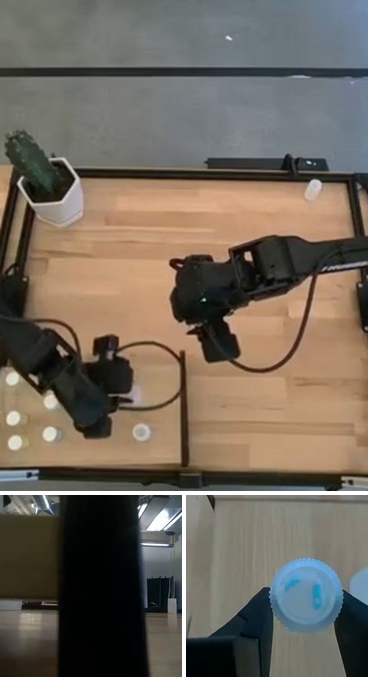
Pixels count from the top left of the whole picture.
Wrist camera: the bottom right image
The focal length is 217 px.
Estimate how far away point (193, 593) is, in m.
0.23
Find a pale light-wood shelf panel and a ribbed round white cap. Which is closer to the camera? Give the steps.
Pale light-wood shelf panel: pixel (270, 536), depth ≈ 20.2 cm
Ribbed round white cap: pixel (306, 601), depth ≈ 9.4 cm
Comparison: 9.4 < 20.2
Answer: ribbed round white cap
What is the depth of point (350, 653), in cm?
8.4
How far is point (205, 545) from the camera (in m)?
0.24
